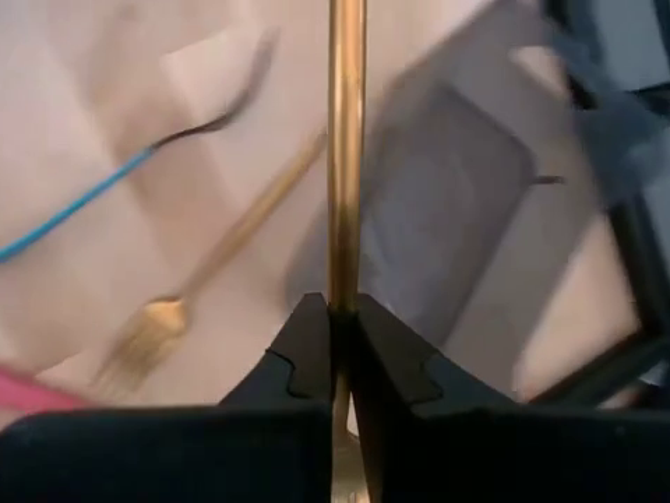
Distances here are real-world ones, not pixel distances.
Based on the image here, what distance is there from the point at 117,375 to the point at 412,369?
0.738 ft

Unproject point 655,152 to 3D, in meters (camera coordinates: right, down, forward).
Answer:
(0.222, -0.069, 0.337)

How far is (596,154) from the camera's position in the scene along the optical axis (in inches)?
13.32

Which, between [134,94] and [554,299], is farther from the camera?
[554,299]

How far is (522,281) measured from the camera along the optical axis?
33.5cm

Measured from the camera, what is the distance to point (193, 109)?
0.244 m

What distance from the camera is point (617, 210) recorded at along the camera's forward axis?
346mm

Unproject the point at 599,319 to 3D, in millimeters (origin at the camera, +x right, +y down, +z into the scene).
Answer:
(200, 51, 364)

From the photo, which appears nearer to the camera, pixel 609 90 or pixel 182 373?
pixel 182 373

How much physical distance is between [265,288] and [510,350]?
0.610 feet

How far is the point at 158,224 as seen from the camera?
0.800ft

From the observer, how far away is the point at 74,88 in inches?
8.75

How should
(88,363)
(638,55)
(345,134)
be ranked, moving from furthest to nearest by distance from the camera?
(638,55) → (88,363) → (345,134)

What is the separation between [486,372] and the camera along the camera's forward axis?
332 mm

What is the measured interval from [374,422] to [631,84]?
13.95 inches

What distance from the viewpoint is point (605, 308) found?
364 millimetres

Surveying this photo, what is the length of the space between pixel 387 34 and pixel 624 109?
0.178m

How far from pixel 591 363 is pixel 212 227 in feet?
0.988

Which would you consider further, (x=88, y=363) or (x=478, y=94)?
(x=478, y=94)

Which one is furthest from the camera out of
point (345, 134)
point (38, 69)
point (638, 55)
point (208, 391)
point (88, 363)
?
point (638, 55)

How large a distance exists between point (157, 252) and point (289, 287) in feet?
0.263

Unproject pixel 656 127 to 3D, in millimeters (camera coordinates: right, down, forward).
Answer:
(220, -85, 332)

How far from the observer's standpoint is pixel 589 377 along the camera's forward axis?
352mm
